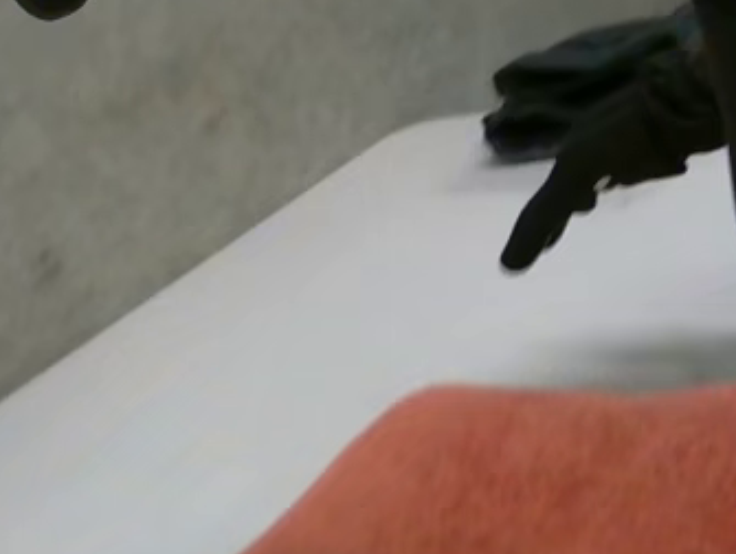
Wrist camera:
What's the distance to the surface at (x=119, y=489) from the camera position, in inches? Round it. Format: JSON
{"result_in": 19}

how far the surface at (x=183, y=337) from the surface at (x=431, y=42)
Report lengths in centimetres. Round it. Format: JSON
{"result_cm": 52}

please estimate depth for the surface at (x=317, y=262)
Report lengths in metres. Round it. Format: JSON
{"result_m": 0.68}

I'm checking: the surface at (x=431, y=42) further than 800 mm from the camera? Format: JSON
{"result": true}

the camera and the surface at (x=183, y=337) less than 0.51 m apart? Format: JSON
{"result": false}

